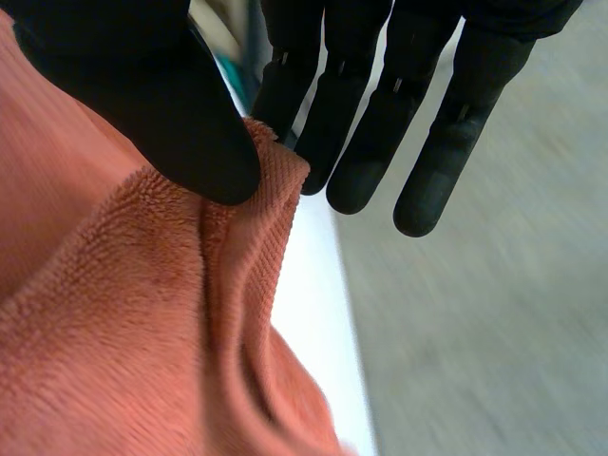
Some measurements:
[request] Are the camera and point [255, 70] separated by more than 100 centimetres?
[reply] No.
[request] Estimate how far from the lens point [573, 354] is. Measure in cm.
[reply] 49 centimetres.
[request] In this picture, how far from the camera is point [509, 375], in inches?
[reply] 20 inches.
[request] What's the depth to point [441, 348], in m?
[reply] 0.56 metres.
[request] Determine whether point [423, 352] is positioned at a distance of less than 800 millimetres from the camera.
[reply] Yes.
